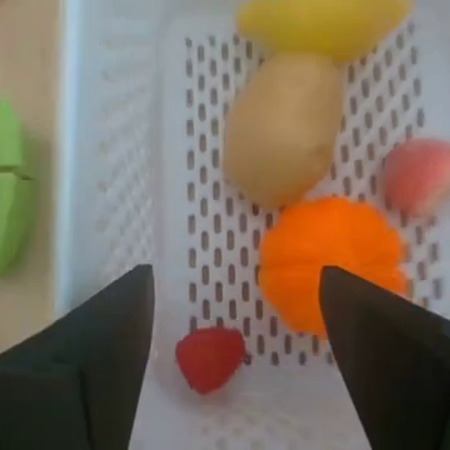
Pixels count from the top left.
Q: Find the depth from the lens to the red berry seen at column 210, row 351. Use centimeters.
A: 16.5 centimeters
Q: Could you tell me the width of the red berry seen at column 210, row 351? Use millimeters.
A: 28 millimeters
